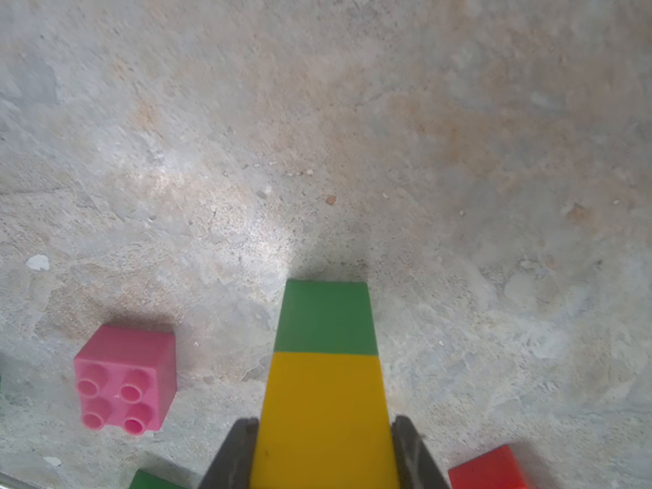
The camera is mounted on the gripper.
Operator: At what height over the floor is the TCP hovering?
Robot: 5.1cm
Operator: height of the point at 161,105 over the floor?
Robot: 0.0cm
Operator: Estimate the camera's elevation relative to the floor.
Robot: 11.7cm
